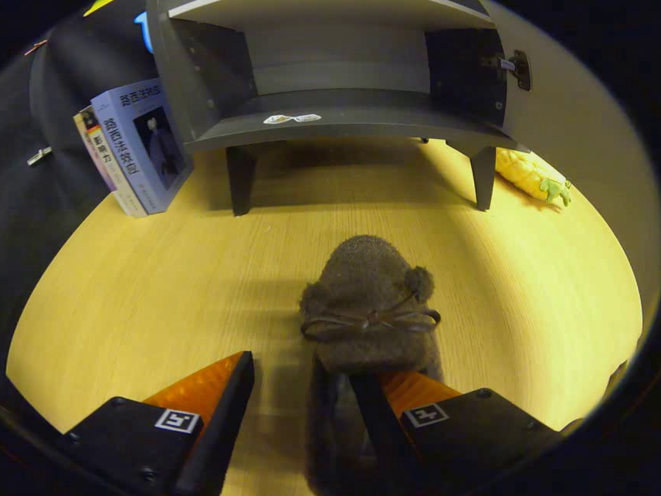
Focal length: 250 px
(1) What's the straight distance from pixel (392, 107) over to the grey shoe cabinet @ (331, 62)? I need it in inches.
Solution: ~9.5 inches
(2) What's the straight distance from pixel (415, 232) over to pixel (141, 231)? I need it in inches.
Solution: ~17.4 inches
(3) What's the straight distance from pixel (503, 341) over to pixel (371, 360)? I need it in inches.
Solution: ~8.0 inches
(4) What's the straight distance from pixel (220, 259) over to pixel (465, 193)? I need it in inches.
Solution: ~16.0 inches
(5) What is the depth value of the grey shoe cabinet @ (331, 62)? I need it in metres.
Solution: ~0.395 metres
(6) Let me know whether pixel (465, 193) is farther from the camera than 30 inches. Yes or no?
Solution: No
